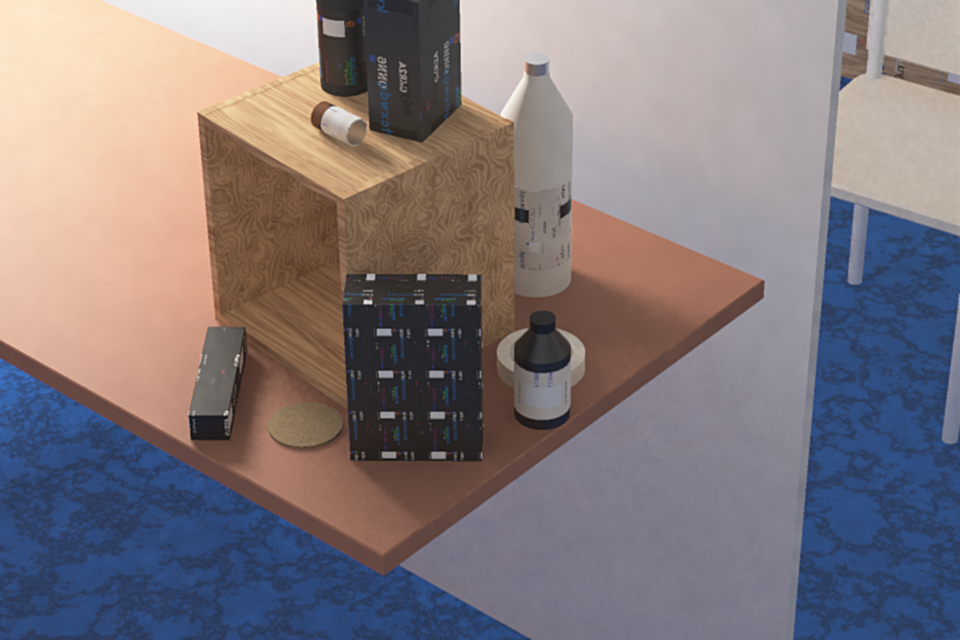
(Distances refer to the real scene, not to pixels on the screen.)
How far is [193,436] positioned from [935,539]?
1.734 metres

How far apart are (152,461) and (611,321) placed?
1541 mm

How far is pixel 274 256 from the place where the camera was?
9.515ft

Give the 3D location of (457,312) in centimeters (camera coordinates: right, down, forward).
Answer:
(-2.4, -0.8, 253.5)

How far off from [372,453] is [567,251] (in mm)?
427

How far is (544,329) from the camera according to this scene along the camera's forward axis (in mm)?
2639

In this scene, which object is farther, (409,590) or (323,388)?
(409,590)

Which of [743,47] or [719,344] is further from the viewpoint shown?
[719,344]

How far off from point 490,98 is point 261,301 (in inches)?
22.41

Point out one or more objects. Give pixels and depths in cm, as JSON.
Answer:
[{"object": "battery", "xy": [339, 123], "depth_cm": 264.9}]

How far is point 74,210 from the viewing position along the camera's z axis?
10.213 feet

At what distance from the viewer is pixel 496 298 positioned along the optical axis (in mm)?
2814

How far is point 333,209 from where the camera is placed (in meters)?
2.937

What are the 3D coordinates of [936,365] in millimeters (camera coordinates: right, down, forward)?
(862, 86, 4426)

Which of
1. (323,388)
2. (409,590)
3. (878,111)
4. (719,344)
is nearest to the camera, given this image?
(323,388)

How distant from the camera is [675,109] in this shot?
3.074 metres

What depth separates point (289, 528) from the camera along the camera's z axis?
404.1 centimetres

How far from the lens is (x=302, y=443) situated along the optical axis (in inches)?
105.24
